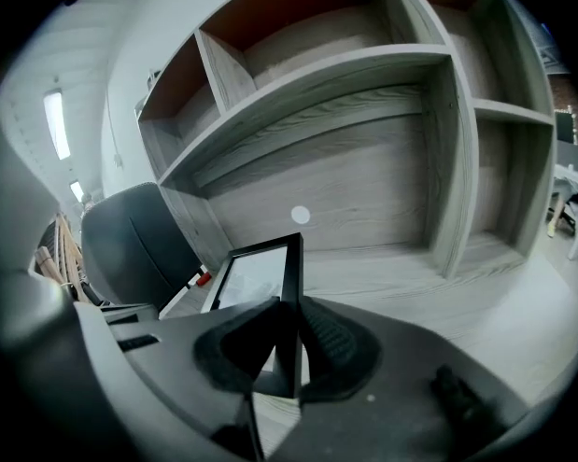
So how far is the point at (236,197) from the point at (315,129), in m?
0.279

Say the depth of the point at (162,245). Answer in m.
0.408

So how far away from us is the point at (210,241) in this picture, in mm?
441

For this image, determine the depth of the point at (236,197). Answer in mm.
395

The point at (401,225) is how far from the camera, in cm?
27.2

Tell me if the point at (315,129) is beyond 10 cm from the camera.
yes

